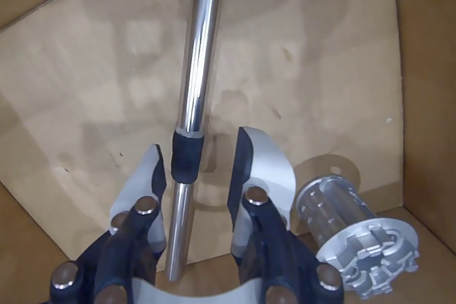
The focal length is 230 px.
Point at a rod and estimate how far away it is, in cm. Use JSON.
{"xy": [199, 45], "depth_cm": 12.4}
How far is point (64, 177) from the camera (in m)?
0.166
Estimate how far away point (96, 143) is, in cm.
15.5
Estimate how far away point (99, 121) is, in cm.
14.9
